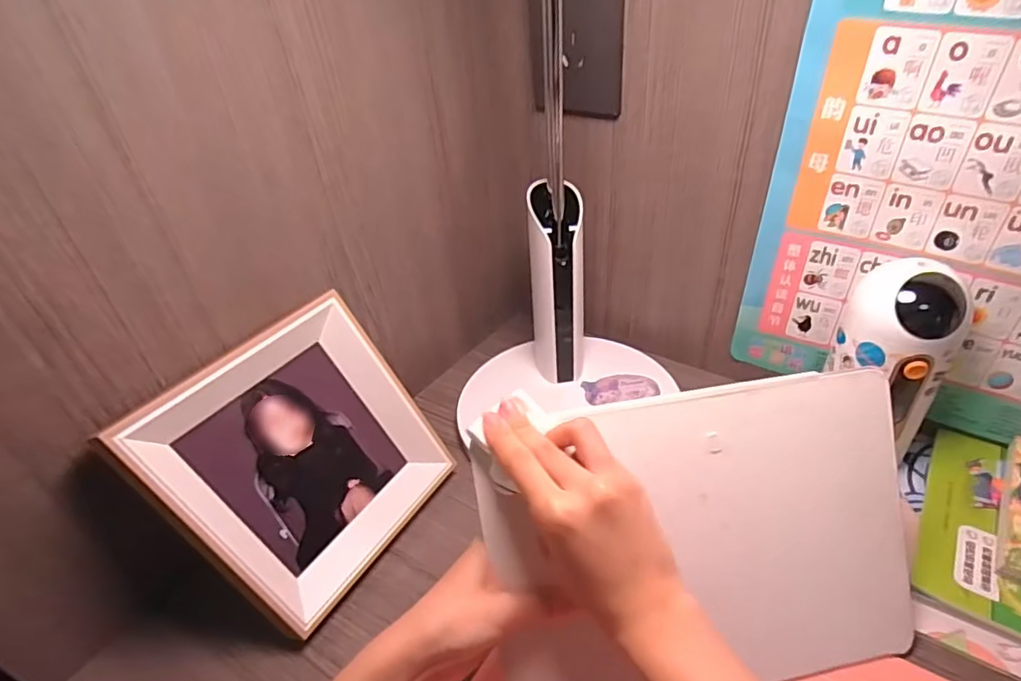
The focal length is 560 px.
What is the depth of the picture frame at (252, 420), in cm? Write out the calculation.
Endpoints: (107, 426), (313, 633)
True span ≈ 21.1 cm
Apparent span = sqrt((313 - 107)^2 + (633 - 426)^2) = 292 px
Distance from the camera = focal length * true span / apparent span = 560 * 21.1 / 292 = 40.5 cm
